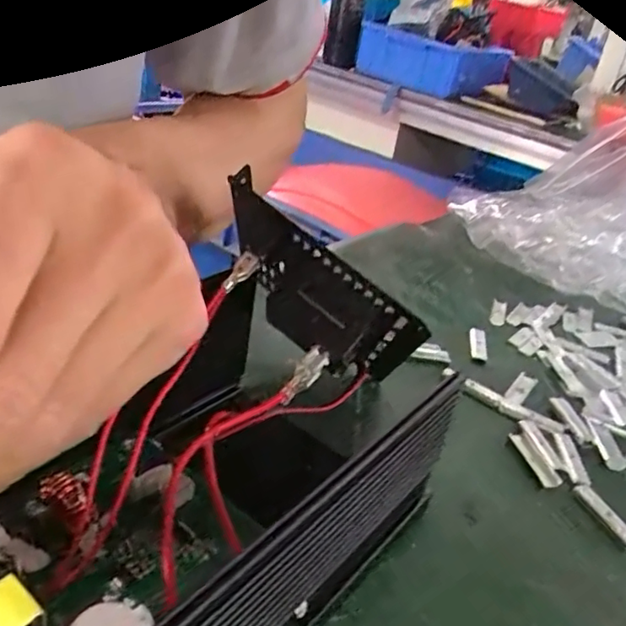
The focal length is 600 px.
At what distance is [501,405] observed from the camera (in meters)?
0.279

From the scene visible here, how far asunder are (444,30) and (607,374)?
76.0 centimetres

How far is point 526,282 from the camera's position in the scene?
1.272 ft

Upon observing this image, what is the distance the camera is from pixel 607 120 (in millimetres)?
554

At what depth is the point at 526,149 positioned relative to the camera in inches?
30.01

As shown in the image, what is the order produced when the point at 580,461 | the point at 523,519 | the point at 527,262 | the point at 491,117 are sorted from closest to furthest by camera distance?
the point at 523,519, the point at 580,461, the point at 527,262, the point at 491,117

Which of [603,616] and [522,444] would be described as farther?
[522,444]

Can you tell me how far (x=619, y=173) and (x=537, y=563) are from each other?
442 millimetres

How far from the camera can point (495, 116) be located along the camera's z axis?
0.877m

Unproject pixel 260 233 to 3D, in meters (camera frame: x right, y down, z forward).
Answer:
(-0.019, -0.028, 0.215)

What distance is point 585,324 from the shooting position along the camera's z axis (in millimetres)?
356

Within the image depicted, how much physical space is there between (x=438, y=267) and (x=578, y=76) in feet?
1.983

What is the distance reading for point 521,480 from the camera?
0.806 feet

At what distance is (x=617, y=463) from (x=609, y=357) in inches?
3.53

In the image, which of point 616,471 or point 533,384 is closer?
point 616,471

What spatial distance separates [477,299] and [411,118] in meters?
0.684

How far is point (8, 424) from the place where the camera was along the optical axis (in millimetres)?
123

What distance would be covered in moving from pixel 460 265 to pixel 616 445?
203 mm

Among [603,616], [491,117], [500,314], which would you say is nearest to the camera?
[603,616]

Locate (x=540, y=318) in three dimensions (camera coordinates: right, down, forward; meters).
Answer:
(0.134, 0.003, 0.355)

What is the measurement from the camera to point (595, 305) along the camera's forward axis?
0.367m

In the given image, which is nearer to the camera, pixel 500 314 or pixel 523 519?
pixel 523 519

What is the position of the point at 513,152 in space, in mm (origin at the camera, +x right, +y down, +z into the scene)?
(260, -208, 782)
